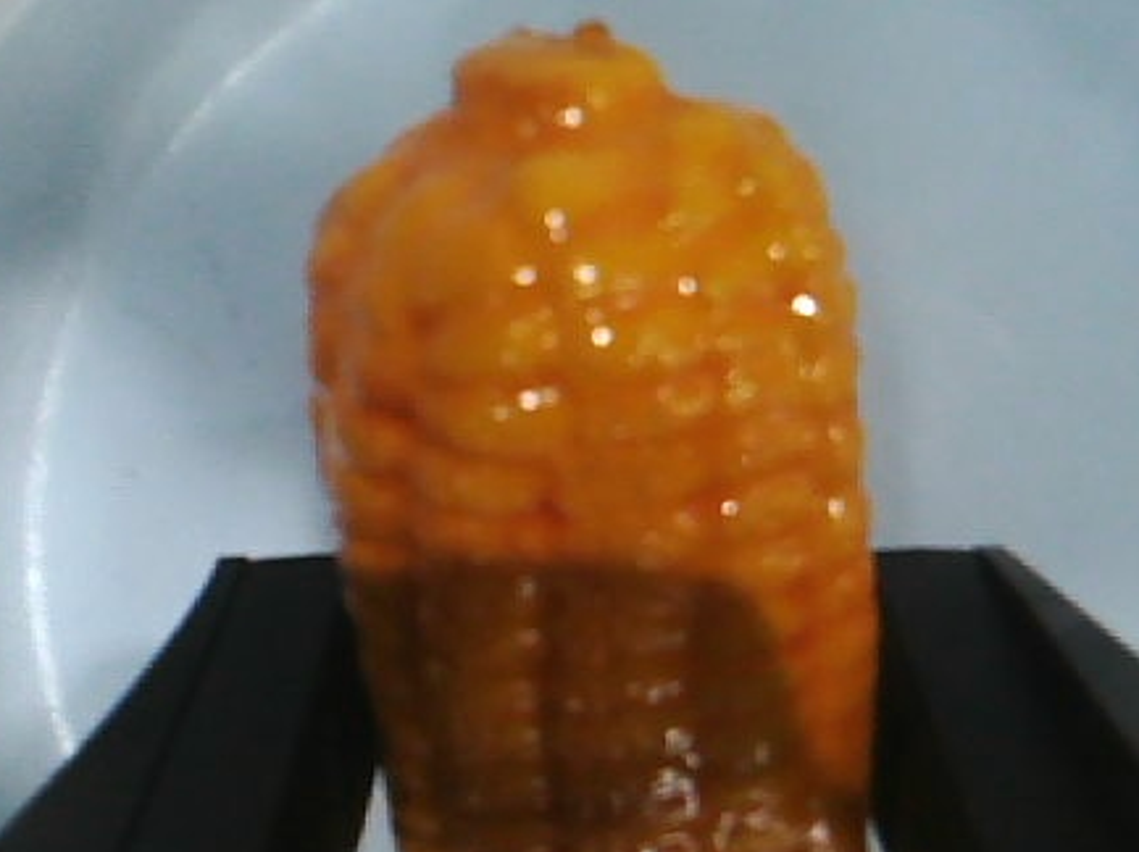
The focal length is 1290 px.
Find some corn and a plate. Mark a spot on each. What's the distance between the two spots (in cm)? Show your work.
Corn: pixel (585, 353), depth ≈ 8.7 cm
Plate: pixel (1082, 17), depth ≈ 12.7 cm
Offset in the image plane ≈ 5.7 cm
Depth offset = 12.7 − 8.7 = 4.0 cm
Total distance = √(offset in the image plane² + depth offset²) = √(5.7² + 4.0²) = 7.0 cm
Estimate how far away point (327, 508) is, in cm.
14.5
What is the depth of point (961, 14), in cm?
12.8
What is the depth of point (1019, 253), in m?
0.132
